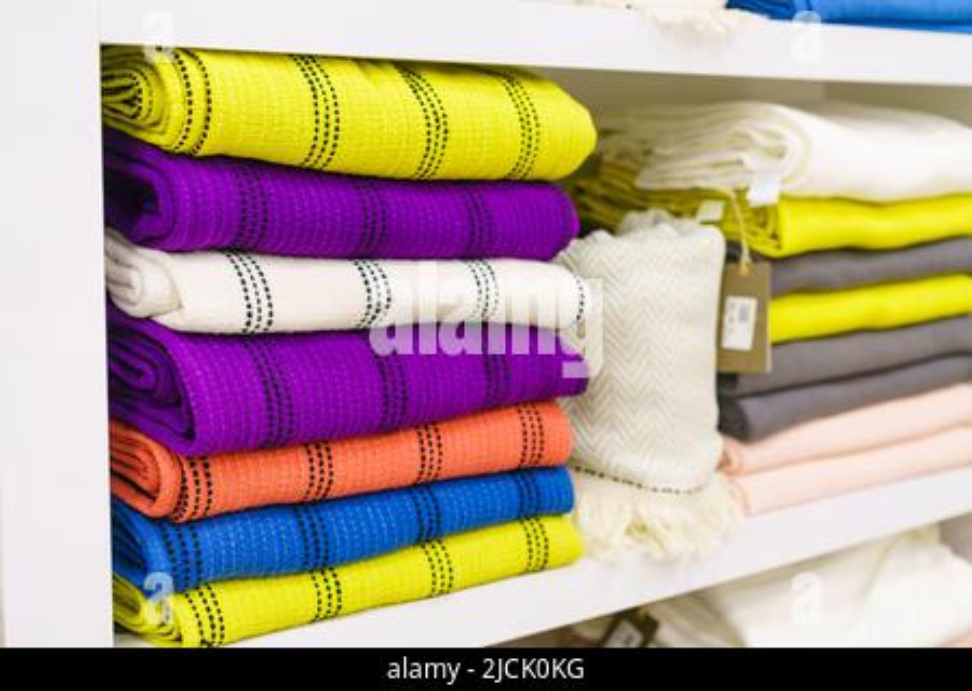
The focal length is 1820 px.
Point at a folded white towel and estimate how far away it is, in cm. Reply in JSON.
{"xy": [335, 292], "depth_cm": 125.8}
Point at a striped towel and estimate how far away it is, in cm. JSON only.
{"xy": [348, 113], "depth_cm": 123.3}
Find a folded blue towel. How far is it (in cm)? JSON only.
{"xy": [325, 530], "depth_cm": 128.2}
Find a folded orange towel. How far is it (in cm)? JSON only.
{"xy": [331, 463], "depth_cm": 128.0}
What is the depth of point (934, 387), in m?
1.725
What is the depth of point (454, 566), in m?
1.360
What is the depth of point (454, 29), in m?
1.286
